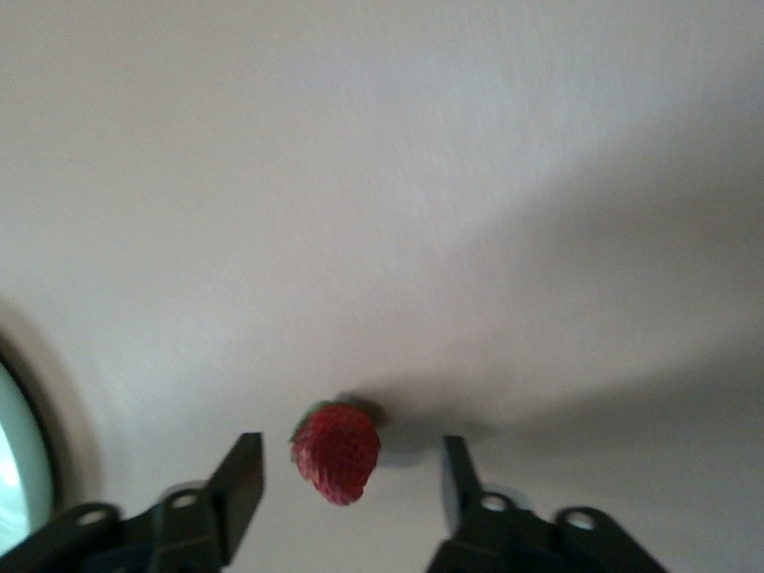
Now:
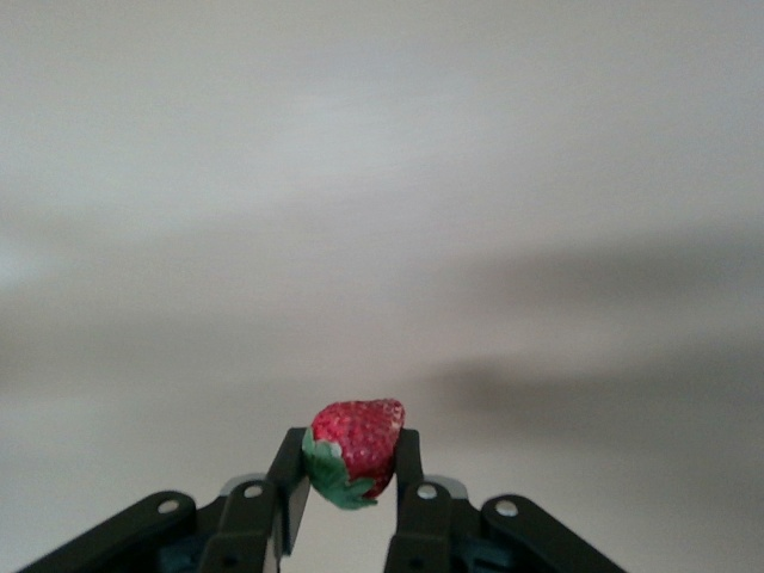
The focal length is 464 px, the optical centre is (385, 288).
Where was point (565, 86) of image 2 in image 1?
out of view
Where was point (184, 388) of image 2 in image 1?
[539, 200]
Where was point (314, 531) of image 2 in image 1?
out of view
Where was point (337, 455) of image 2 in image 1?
moved
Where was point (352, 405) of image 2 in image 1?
moved
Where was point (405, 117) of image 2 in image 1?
out of view
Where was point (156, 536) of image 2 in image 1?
on the gripper
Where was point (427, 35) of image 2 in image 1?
out of view
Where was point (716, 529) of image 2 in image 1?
out of view
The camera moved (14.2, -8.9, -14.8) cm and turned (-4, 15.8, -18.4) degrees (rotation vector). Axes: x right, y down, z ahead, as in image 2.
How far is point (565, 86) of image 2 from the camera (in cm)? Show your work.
Same point in image 1: out of view, so can't triangulate
Depth ~ 20.5 cm
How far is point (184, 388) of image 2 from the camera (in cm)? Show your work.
Same point in image 1: (539, 200)
Lens distortion: small
Without the rotation = (539, 200) rotated by (4, -15.8, 18.4) degrees = (432, 204)
Parallax in x = 432 - 184 = 248 px
Pixels from centre = 432 - 385 = 47 px
Depth = (focal length * move right - pixels from centre * move ahead) / parallax = (464 * 14.2 - 47 * (-14.8)) / 248 = (6588.8 - (-695.6)) / 248 = 7284.4 / 248 = 29.4 cm
